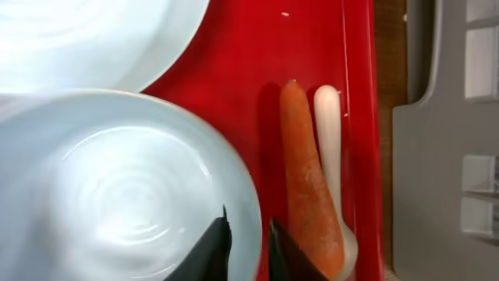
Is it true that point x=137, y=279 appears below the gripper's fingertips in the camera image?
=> Yes.
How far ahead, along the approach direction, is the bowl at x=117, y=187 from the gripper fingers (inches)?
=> The along-axis distance from the fingertips to the bowl at x=117, y=187 works out to 1.3 inches.
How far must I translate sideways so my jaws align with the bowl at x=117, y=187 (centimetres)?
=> Relative to the jaws, the side-to-side position of the bowl at x=117, y=187 is 6.6 centimetres to the left.
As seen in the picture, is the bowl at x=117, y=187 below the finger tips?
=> No.
